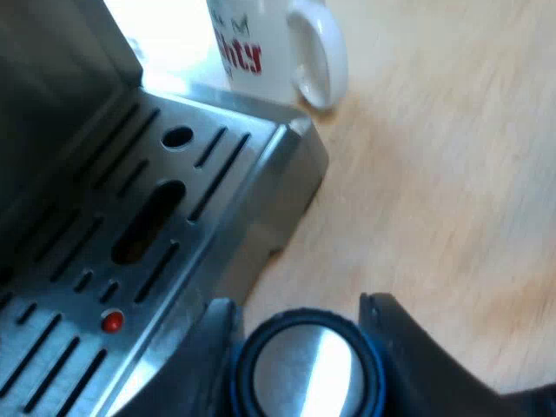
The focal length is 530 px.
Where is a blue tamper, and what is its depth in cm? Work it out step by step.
Location: (304, 369)
Edge pixels: (237, 362), (383, 362)
Size in the image = 383 − 237 = 146 px
Real size ≈ 2.5 cm
Depth = focal length × real size ÷ size in the image = 530 × 2.5 ÷ 146 = 9.1 cm
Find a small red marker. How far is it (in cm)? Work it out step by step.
Location: (111, 321)
Edge pixels: (105, 330), (121, 314)
Size in the image = √((121 − 105)² + (330 − 314)²) = 23 px
Real size ≈ 1.0 cm
Depth = focal length × real size ÷ size in the image = 530 × 1.0 ÷ 23 = 23.0 cm
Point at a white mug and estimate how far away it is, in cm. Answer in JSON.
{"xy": [269, 43], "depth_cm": 34.9}
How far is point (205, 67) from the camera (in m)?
0.432
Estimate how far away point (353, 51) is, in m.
0.423
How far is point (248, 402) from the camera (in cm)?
8.6
